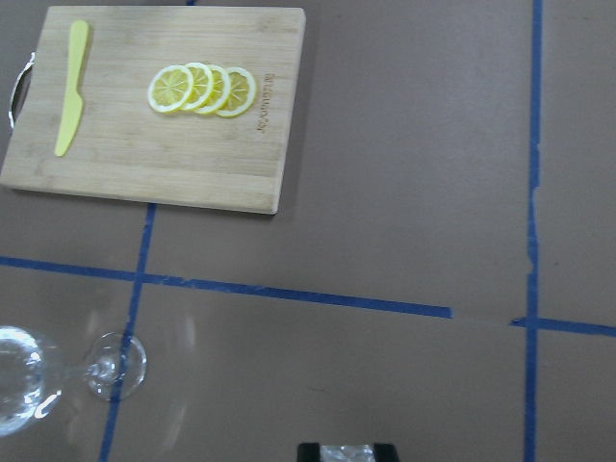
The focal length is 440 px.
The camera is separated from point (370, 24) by 0.504m.
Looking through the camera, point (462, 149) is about 0.456m away.
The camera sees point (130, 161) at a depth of 0.493m.
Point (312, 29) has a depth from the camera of 0.514m.
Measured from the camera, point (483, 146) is 0.453m away.
